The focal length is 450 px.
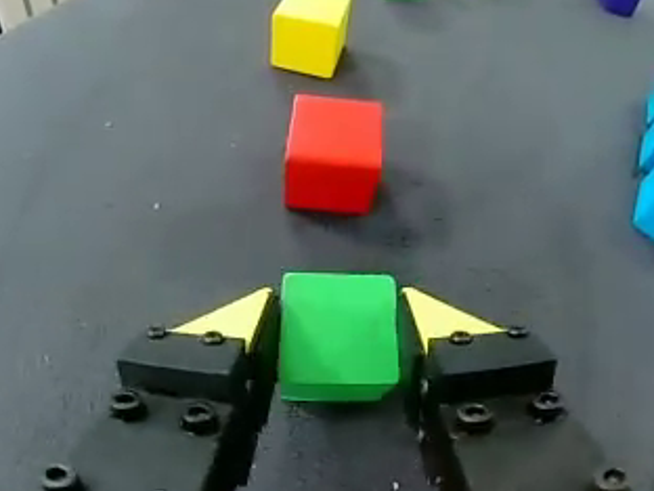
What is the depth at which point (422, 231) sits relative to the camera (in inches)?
6.31

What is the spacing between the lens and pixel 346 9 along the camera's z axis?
0.177m

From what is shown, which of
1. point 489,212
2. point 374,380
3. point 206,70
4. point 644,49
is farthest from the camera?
point 644,49

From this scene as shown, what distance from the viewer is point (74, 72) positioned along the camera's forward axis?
0.600 feet

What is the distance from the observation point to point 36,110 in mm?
169

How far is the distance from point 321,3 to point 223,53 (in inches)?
2.22

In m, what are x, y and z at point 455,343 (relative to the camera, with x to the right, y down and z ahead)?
(0.024, 0.019, 0.080)

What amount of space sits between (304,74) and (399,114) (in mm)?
48

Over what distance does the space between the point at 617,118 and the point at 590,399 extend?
0.532 feet

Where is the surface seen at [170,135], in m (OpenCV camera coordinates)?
(-0.065, -0.043, 0.170)

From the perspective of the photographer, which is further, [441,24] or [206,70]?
[441,24]

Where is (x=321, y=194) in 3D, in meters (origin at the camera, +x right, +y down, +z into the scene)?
(-0.002, -0.017, 0.149)

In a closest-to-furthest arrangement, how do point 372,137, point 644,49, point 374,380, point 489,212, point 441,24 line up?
point 374,380 → point 372,137 → point 489,212 → point 441,24 → point 644,49

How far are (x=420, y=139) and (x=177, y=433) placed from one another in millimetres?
154

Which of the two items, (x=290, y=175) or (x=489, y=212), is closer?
(x=290, y=175)

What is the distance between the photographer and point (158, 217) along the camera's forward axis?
5.99 inches

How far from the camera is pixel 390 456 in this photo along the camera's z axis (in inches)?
4.78

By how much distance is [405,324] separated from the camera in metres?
0.103

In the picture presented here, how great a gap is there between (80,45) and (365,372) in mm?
212

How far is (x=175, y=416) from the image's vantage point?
0.220 ft

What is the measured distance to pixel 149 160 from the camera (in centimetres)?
16.3

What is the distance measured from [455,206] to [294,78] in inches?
3.70

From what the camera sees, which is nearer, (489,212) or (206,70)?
(489,212)
